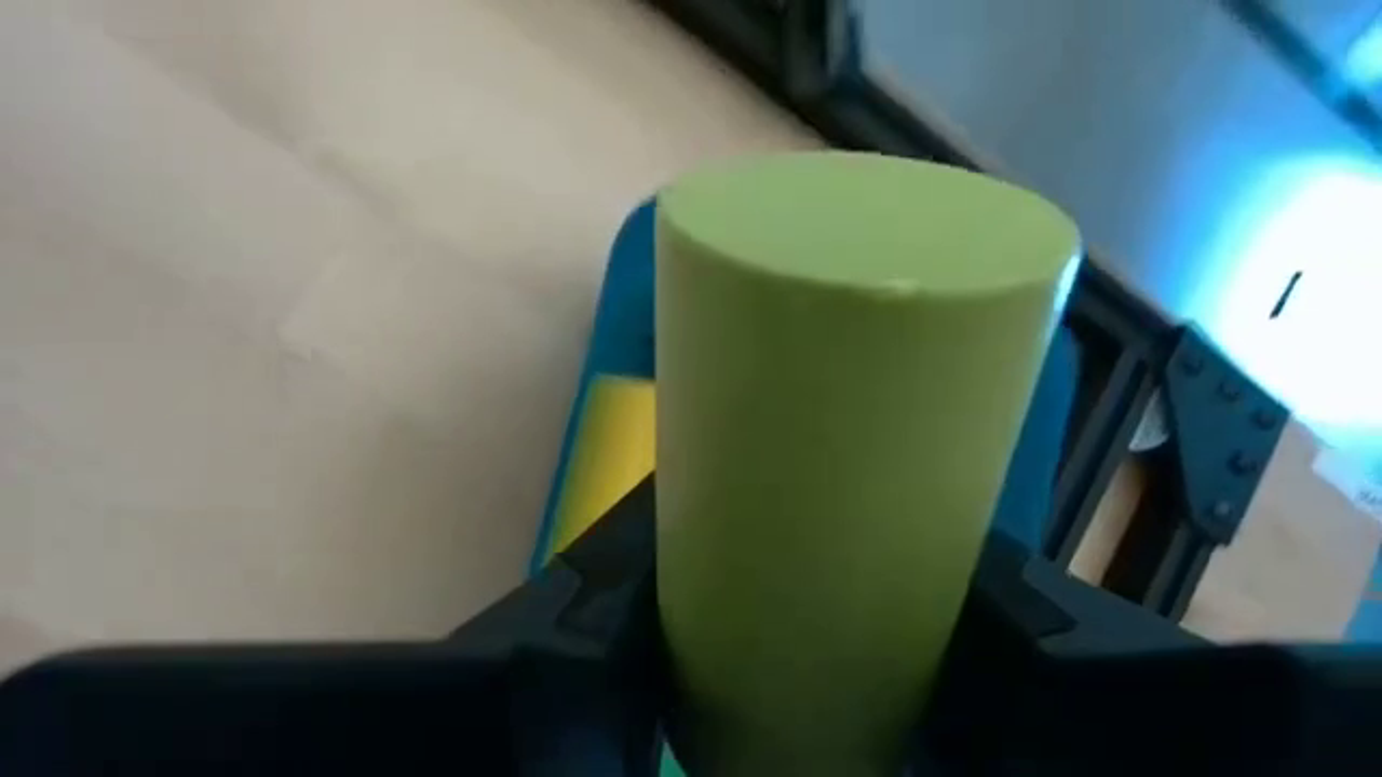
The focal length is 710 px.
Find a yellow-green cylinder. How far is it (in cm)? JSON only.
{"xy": [860, 432], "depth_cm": 5.4}
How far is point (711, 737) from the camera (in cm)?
7.7
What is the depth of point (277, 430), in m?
0.20
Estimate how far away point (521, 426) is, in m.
0.21
